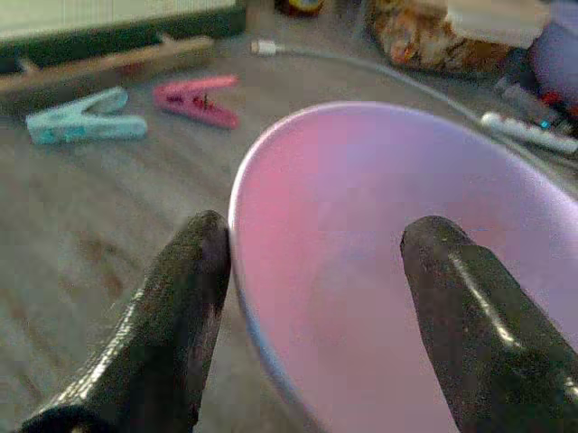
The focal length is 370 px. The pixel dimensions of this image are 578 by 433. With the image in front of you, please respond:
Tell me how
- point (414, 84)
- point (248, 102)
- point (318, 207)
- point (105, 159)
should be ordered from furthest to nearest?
point (414, 84) → point (248, 102) → point (105, 159) → point (318, 207)

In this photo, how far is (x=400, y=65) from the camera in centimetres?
31.6

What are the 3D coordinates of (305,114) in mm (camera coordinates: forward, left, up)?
(128, -6, 34)

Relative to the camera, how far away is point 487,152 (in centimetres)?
15.0

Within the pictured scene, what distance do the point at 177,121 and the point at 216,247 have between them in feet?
0.472

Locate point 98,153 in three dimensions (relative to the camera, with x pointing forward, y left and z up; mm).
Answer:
(181, 95, 28)

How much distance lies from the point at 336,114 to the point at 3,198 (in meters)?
0.144

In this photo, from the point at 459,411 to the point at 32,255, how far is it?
15.1 cm

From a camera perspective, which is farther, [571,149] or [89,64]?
[571,149]

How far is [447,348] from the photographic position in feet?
0.234

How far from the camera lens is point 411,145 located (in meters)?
0.151

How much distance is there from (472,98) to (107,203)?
0.291 metres

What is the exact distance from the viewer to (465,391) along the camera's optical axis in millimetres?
64

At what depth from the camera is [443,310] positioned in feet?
0.240

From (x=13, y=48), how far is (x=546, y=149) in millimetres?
354

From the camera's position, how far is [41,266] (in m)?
0.138

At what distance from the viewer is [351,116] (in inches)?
5.55

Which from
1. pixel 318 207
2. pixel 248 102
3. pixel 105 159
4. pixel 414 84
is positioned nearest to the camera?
pixel 318 207

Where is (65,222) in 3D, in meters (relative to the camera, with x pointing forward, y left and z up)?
(0.152, 0.094, -0.005)

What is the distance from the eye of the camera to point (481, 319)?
0.061 m

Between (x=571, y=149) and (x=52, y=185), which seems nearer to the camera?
(x=52, y=185)

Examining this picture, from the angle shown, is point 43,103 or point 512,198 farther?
point 43,103

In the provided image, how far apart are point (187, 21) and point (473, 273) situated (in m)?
0.263
